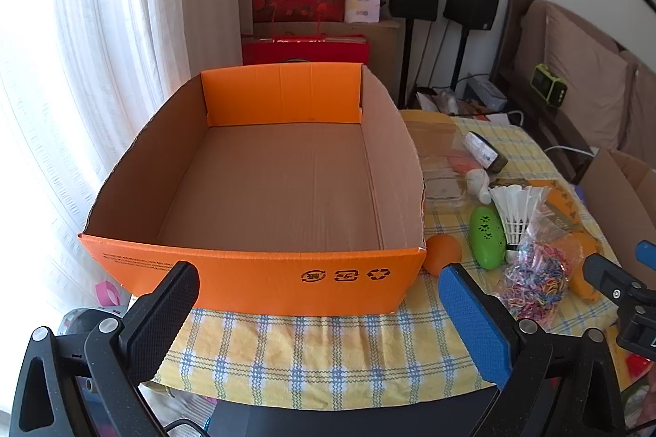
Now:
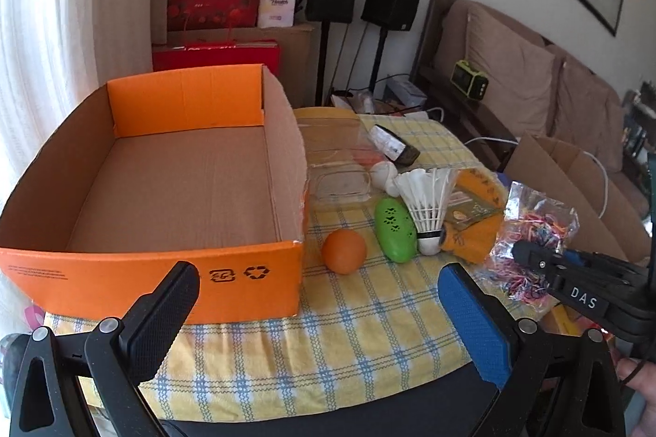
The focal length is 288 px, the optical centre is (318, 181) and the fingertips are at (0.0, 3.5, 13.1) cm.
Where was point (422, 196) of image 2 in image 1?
[516, 211]
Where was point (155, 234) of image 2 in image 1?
[255, 230]
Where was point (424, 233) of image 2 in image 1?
[513, 245]
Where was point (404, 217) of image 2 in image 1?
[497, 226]
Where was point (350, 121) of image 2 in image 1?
[446, 126]
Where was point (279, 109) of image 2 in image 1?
[383, 111]
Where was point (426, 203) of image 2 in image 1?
[518, 218]
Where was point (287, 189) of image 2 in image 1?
[393, 193]
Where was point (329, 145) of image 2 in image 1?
[424, 150]
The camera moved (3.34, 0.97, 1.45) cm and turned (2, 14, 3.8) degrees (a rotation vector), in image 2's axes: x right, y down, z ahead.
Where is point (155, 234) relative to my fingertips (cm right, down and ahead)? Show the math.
Match in image 1: (255, 230)
Lens distortion: too large to triangulate
Depth: about 24.7 cm
Right of the camera: about -16.0 cm
Down from the camera: about 5.2 cm
From the fingertips = (right, down, depth) - fingertips = (-16.0, 5.2, 24.7) - (0.0, 3.5, 13.1) = (-16.0, 1.7, 11.6) cm
Between the fingers? no
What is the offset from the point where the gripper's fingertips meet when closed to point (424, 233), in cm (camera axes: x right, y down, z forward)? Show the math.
Match in image 1: (513, 245)
Lens distortion: too large to triangulate
Depth: about 26.2 cm
Right of the camera: about 10.3 cm
Down from the camera: about 5.0 cm
From the fingertips = (right, down, depth) - fingertips = (10.3, 5.0, 26.2) - (0.0, 3.5, 13.1) = (10.3, 1.5, 13.1) cm
Between the fingers? no
